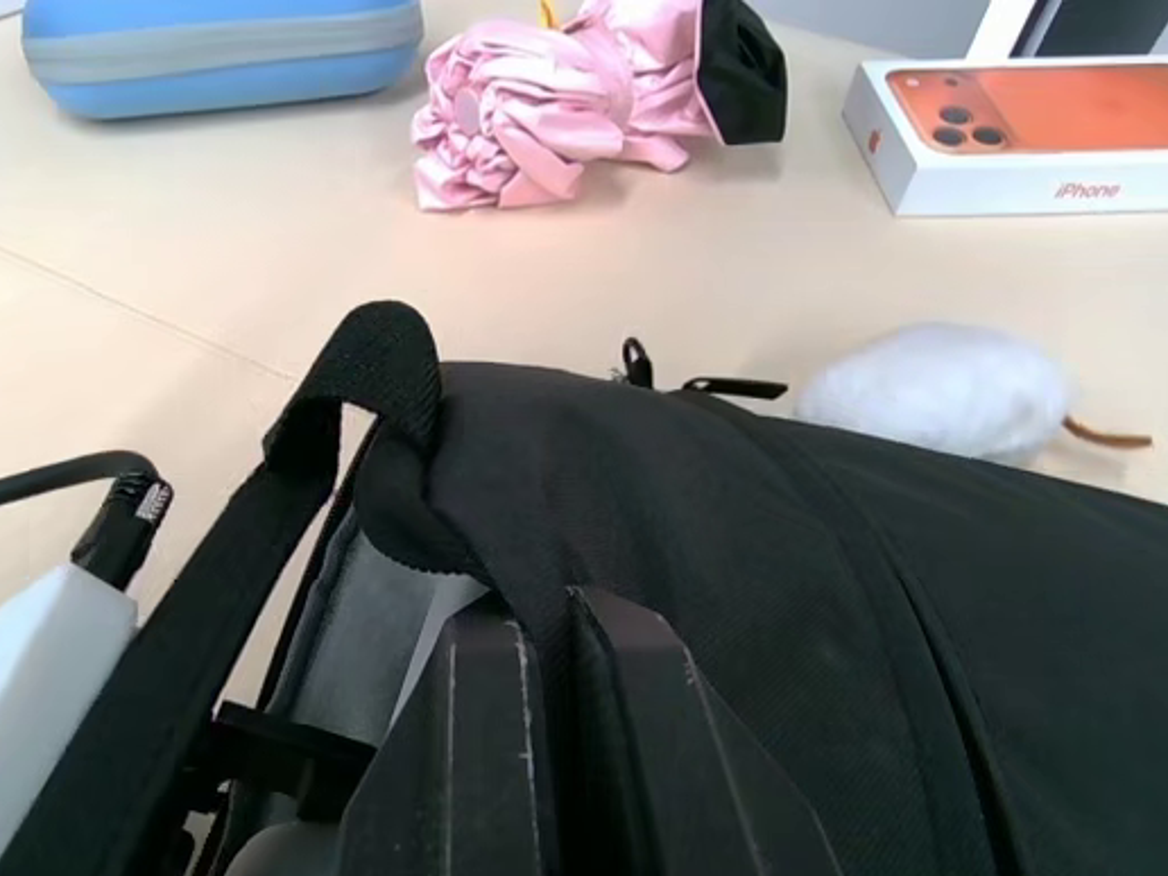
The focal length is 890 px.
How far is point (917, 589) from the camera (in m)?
0.142
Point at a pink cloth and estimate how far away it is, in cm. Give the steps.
Position in the image: (555, 102)
Endpoints: (413, 121), (694, 86)
Span in the image = sqrt((694 - 413)**2 + (121 - 86)**2) = 283 px
True span ~ 12.7 cm
Distance = focal length * true span / span in the image = 890 * 12.7 / 283 = 39.9 cm
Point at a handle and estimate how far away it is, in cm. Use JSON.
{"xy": [385, 374], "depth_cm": 13.1}
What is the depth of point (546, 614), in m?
0.094
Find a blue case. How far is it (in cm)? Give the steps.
Position in the image: (218, 53)
Endpoints: (28, 58), (413, 58)
Span in the image = 413 - 28 = 385 px
True span ~ 18.6 cm
Distance = focal length * true span / span in the image = 890 * 18.6 / 385 = 43.0 cm
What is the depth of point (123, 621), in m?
0.143
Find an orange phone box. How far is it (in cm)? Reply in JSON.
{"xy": [1031, 134], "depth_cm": 40.4}
